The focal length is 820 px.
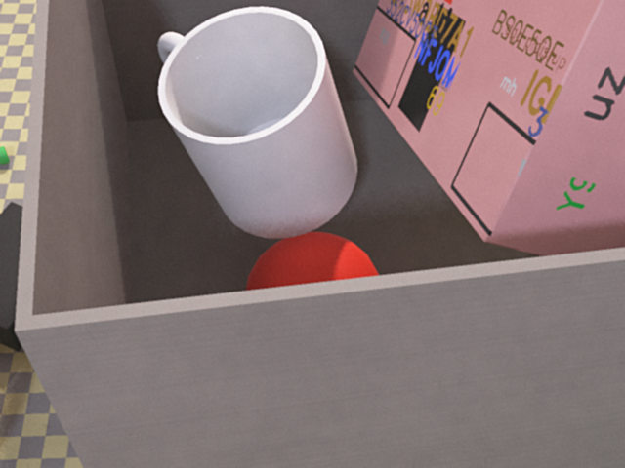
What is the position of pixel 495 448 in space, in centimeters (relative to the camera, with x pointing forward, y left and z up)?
(34.2, -7.6, -8.9)

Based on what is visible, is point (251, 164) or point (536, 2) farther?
point (251, 164)

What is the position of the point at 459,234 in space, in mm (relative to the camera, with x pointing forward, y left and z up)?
(515, -92, 0)

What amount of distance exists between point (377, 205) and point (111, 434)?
288mm

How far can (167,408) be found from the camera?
265 mm

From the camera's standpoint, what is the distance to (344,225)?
516 mm

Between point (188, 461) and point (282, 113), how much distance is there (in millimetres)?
219

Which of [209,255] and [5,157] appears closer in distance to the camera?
[209,255]

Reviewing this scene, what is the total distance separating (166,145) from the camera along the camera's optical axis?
0.55m

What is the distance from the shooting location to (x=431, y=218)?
1.712ft

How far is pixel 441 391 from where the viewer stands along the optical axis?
0.29 meters

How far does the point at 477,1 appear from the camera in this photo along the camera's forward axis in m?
0.35

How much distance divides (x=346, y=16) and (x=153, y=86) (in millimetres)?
134

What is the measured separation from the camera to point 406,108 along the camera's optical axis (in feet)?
1.31

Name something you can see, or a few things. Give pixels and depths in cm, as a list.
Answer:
- mug [249, 96]: 44.1 cm

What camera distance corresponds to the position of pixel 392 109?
0.42m

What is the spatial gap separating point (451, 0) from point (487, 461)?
20.7 cm

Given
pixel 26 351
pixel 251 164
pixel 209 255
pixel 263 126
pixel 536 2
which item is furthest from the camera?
pixel 209 255
